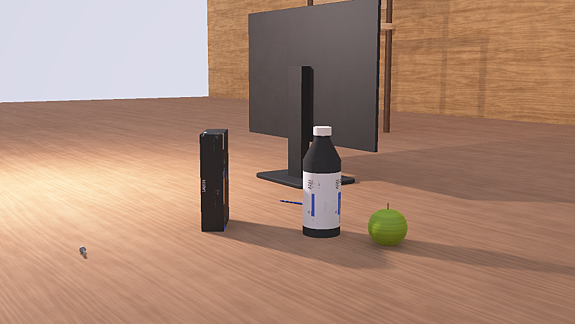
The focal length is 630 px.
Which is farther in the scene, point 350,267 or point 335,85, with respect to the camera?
point 335,85

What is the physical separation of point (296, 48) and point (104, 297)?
93.4 cm

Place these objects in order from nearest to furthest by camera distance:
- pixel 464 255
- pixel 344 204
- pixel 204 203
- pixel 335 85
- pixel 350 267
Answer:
pixel 350 267 < pixel 464 255 < pixel 204 203 < pixel 344 204 < pixel 335 85

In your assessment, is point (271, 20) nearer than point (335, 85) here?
No

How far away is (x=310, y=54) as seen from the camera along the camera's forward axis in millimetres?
1508

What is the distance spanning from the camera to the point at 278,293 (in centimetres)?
78.4

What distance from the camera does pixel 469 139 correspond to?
2474 millimetres

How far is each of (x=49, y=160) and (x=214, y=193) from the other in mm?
1016

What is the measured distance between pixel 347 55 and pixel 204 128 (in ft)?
5.10

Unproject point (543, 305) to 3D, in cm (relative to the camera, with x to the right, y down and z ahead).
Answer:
(30.3, 16.9, 74.6)

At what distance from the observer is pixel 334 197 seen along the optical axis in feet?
3.39

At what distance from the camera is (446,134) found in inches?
104.84

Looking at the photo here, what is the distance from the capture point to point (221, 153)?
105.7 centimetres

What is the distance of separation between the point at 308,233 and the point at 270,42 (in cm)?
74.2

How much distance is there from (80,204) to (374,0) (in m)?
0.73

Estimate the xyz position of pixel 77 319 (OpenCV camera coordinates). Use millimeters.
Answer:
(-234, 175, 701)

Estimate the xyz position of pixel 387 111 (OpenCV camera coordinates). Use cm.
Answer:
(42.6, -21.5, 269.4)

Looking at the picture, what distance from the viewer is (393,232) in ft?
3.17

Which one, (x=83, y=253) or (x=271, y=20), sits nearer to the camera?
(x=83, y=253)

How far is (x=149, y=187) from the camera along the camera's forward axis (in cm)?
147.2

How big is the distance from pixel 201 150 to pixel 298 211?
265 mm

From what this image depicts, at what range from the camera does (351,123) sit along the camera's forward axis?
4.602ft

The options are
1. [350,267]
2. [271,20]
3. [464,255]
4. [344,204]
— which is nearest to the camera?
[350,267]
